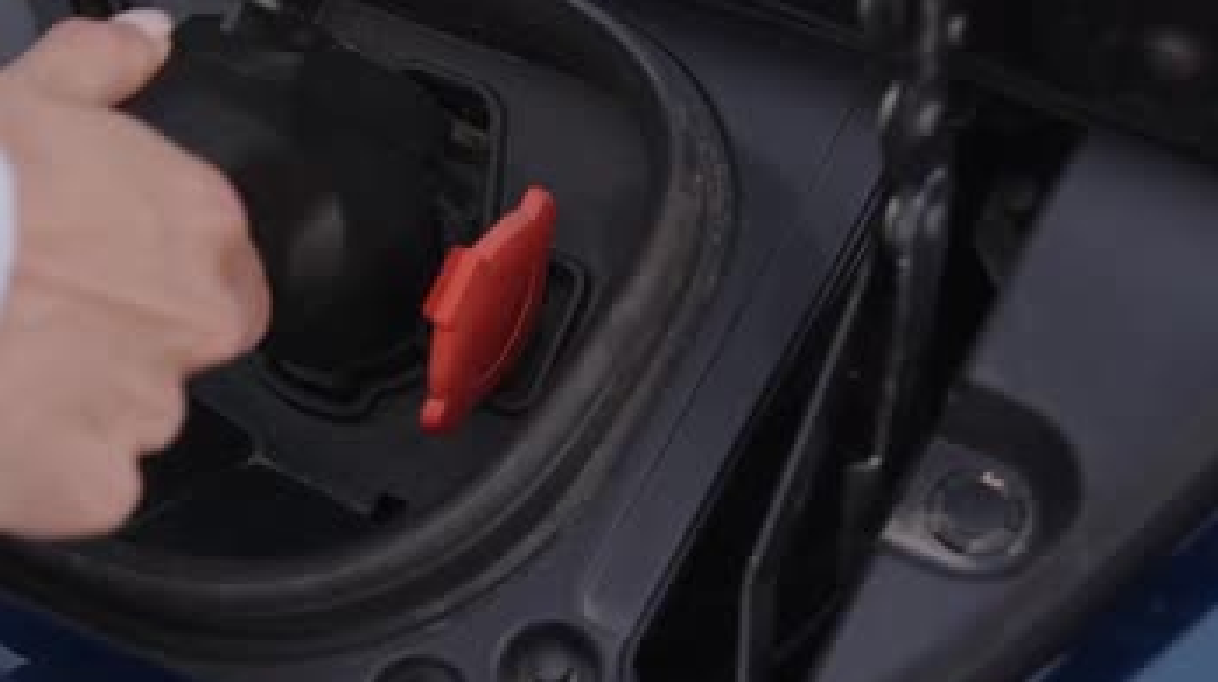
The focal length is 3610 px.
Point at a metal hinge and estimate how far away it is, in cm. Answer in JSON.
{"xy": [908, 155], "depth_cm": 68.5}
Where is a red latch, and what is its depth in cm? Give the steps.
Position in the image: (488, 309)
Endpoints: (432, 431), (537, 187)
Apparent span = sqrt((537 - 432)^2 + (431 - 187)^2) = 266 px
Actual span: about 5.4 cm
Distance = focal length * actual span / apparent span = 3610 * 5.4 / 266 = 73.3 cm
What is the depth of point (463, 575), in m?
0.719
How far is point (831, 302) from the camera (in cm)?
72.8
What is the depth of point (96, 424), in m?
0.661
